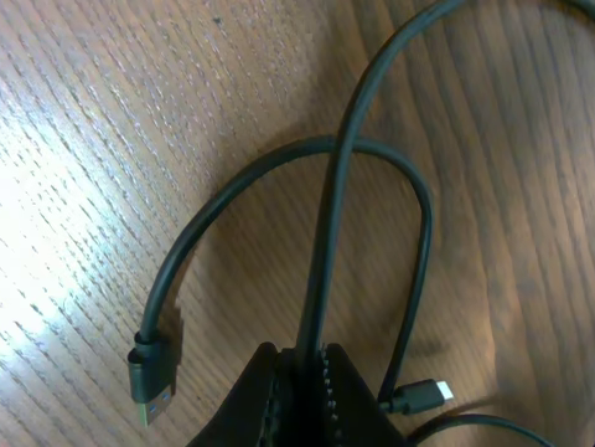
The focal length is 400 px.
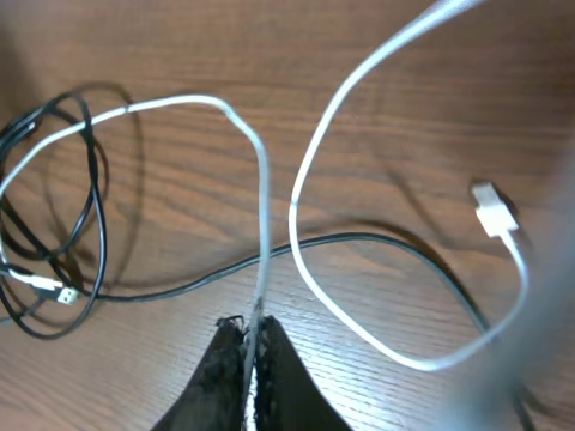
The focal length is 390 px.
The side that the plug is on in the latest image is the right.
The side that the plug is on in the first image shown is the left.
